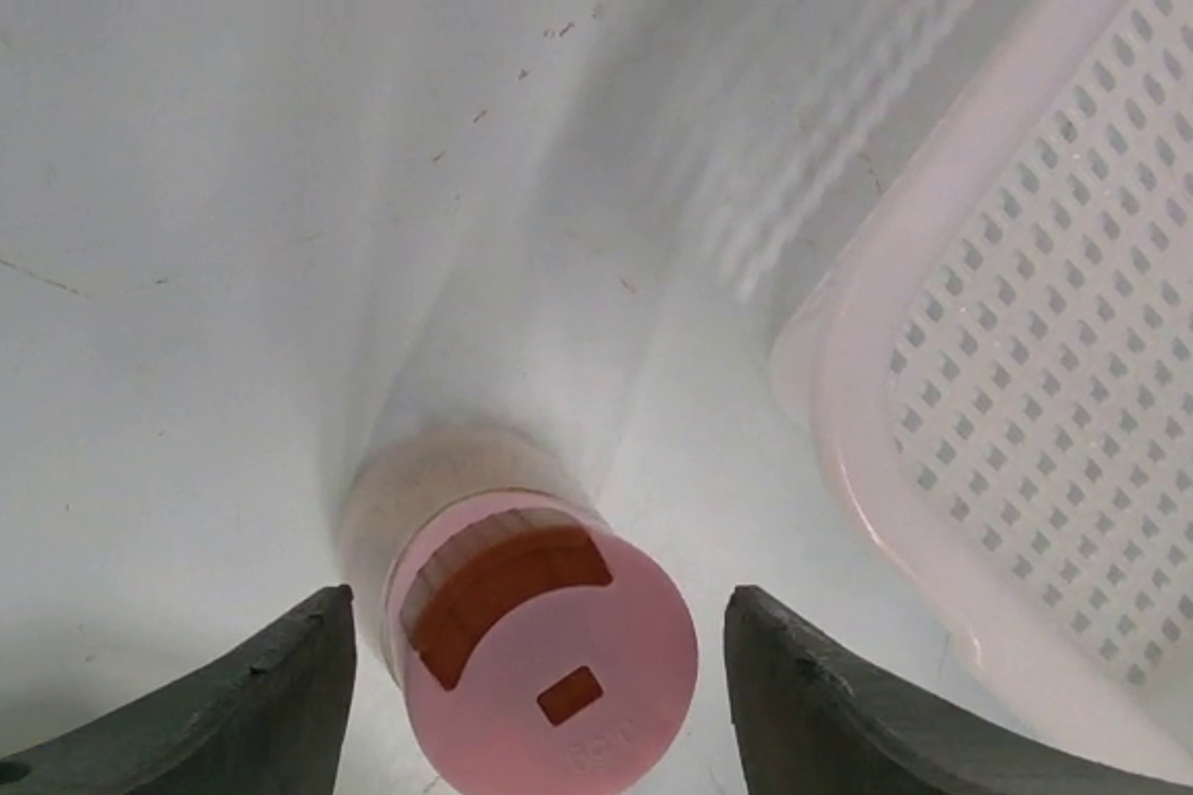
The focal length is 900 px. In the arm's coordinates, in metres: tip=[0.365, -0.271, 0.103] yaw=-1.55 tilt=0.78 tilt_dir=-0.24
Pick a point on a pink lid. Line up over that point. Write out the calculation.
Pink lid: at (542, 667)
Spot straight below the gripper: (537, 615)
Offset right in the picture ≈ -0.003 m
Offset up in the picture ≈ -0.005 m
Picture right, in the arm's axes = (cos(yaw), sin(yaw)) = (cos(-1.55), sin(-1.55)) = (0.021, -1.000)
Picture up, in the arm's axes = (-sin(yaw), cos(yaw)) = (1.000, 0.021)
Move = offset right × picture right + offset up × picture up = -0.003 × (0.021, -1.000) + (-0.005) × (1.000, 0.021) = (-0.005, 0.003) m
New position = tip + move = (0.365, -0.271) + (-0.005, 0.003) = (0.360, -0.268) m
Distance to move = √((-0.005)² + 0.003²) = 0.006 m
Lined up before the move (within 0.02 m)? 0.006 < 0.02, so yes
